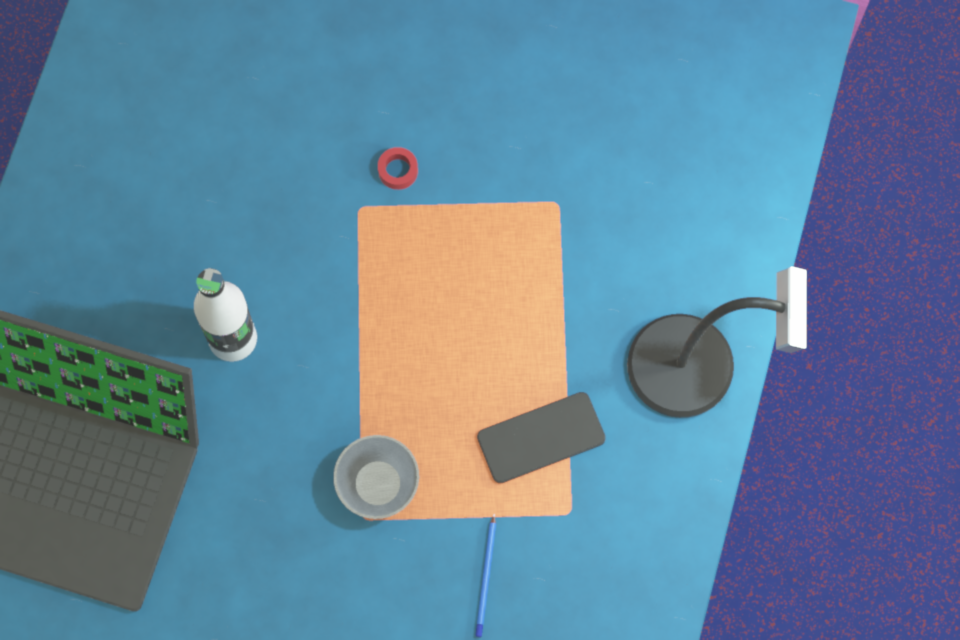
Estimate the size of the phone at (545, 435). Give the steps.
Real span: about 14.5 cm
Edge pixels: (485, 458), (596, 416)
Span in pixels = sqrt((596 - 485)^2 + (458 - 416)^2) = 119 px
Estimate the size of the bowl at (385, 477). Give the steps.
Real span: about 10.1 cm
Edge pixels: (334, 477), (418, 477)
Span in pixels = 418 - 334 = 84 px
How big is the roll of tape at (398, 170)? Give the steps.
Real span: about 5.5 cm
Edge pixels: (398, 147), (398, 189)
Span in pixels = 189 - 147 = 42 px
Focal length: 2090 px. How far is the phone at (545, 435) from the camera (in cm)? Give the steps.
Depth = focal length * real span / span in pixels = 2090 * 14.5 / 119 = 254.7 cm
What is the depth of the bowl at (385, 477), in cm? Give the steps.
Depth = focal length * real span / span in pixels = 2090 * 10.1 / 84 = 251.3 cm
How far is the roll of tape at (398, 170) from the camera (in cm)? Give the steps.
Depth = focal length * real span / span in pixels = 2090 * 5.5 / 42 = 273.7 cm
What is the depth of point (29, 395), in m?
2.542
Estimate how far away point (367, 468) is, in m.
2.528
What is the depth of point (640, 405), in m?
2.557
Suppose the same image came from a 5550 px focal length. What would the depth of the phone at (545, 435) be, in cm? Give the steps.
Depth = focal length * real span / span in pixels = 5550 * 14.5 / 119 = 676.3 cm
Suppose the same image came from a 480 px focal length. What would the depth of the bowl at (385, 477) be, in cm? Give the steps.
Depth = focal length * real span / span in pixels = 480 * 10.1 / 84 = 57.7 cm
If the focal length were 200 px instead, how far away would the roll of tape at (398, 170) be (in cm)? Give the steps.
Depth = focal length * real span / span in pixels = 200 * 5.5 / 42 = 26.2 cm
